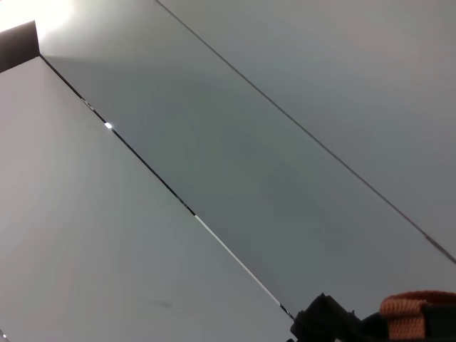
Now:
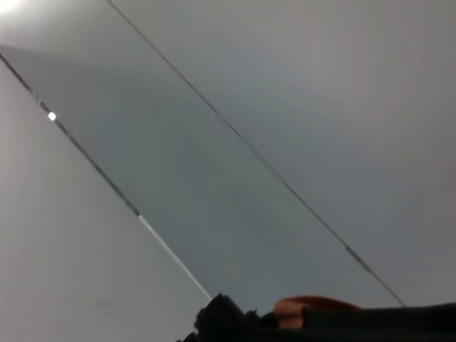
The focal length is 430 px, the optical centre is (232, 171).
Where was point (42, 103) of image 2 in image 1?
[94, 110]
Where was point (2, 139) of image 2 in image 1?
[59, 148]
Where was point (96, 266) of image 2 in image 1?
[157, 269]
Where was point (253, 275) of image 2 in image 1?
[320, 271]
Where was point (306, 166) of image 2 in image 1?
[376, 149]
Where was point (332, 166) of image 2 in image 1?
[407, 146]
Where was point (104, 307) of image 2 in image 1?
[168, 309]
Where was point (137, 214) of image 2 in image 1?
[193, 214]
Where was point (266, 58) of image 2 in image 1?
[325, 34]
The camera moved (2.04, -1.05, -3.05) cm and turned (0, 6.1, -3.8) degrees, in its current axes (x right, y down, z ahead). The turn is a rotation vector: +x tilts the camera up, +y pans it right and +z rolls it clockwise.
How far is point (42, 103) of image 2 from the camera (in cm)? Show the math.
Same point in image 1: (94, 110)
Lens distortion: small
With the camera's turn undone = (94, 110) rotated by (0, -6.1, 3.8) degrees = (46, 97)
Disparity in y = 97 - 103 = -6 px, too small to triangulate
Depth ≈ 100.4 cm
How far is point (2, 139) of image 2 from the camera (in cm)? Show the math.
Same point in image 1: (59, 148)
Lens distortion: small
With the camera's turn undone = (59, 148) rotated by (0, -6.1, 3.8) degrees = (5, 133)
Disparity in y = 133 - 139 = -6 px, too small to triangulate
Depth ≈ 94.2 cm
